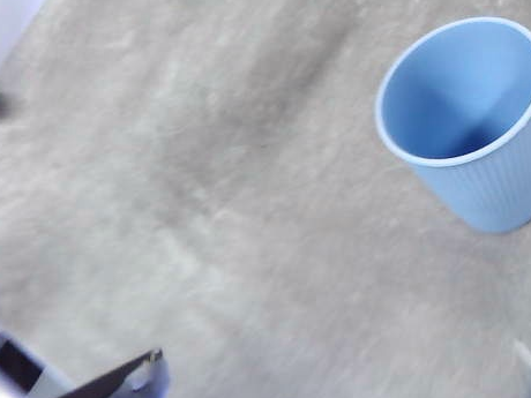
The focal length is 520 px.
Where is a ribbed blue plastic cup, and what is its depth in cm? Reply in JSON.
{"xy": [462, 107], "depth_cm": 31.1}
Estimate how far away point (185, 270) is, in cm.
43.5
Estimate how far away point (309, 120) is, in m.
0.437
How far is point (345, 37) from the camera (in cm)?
45.5
